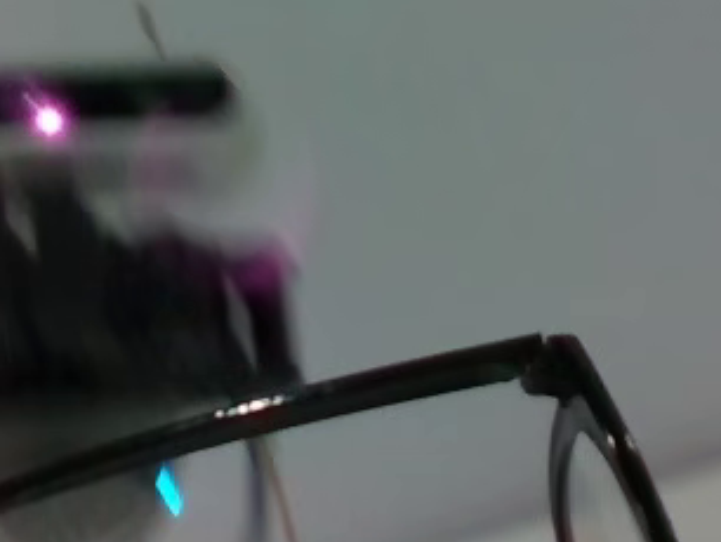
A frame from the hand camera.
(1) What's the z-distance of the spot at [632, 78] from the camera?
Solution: 32.8 inches
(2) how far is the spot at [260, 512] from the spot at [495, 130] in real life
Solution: 10.2 inches
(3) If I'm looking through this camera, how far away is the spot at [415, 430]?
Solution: 33.2 inches
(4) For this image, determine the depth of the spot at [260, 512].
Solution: 32.8 inches
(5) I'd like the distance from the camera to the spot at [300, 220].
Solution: 31.9 inches
